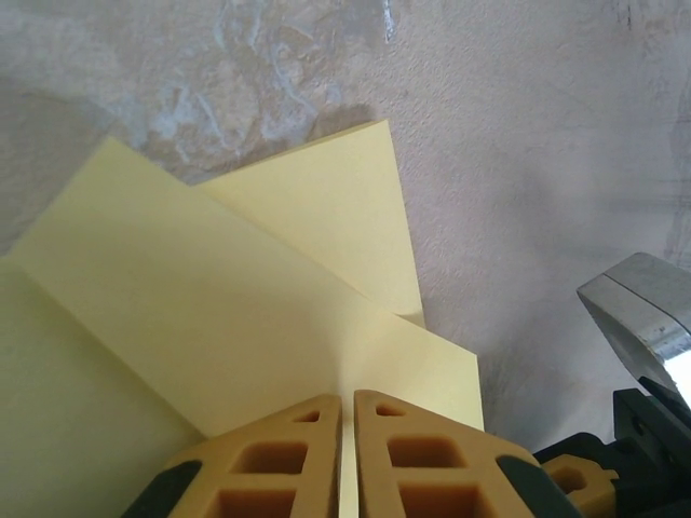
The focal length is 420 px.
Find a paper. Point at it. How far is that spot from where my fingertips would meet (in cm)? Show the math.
Where the fingertips would meet: pixel (344, 409), depth ≈ 9.4 cm
Paper: pixel (231, 324), depth ≈ 7.2 cm
Ahead = object depth − fingertip depth = 7.2 − 9.4 = -2.2 cm
Right of the fingertips ≈ -2.0 cm
Down from the fingertips ≈ -2.3 cm
Total distance = √(ahead² + right² + down²) = √((-2.2)² + (-2.0)² + (-2.3)²) = 3.8 cm
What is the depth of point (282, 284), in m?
0.078
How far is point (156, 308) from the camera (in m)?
0.064
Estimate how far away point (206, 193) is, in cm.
7.0
